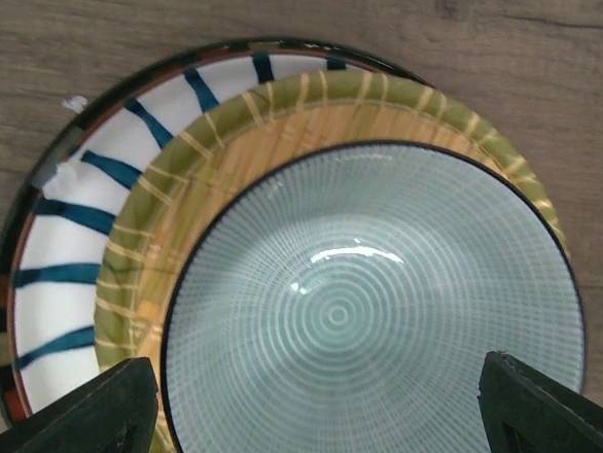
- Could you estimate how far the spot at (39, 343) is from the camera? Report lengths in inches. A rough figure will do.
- I'd say 6in.
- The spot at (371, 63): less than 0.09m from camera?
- No.
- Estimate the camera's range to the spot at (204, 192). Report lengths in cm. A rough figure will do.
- Its depth is about 14cm.
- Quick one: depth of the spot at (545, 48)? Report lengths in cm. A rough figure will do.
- About 20cm.
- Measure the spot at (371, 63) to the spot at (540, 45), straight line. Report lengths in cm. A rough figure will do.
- Around 11cm.
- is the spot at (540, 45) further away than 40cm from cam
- No.
